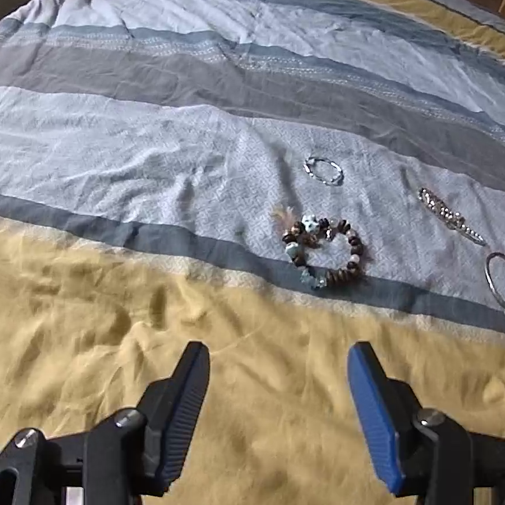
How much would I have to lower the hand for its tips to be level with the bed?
The tips are 9.1 centimeters up.

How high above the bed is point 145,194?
It's 0.0 centimeters up.

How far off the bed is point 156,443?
It's 13.2 centimeters up.

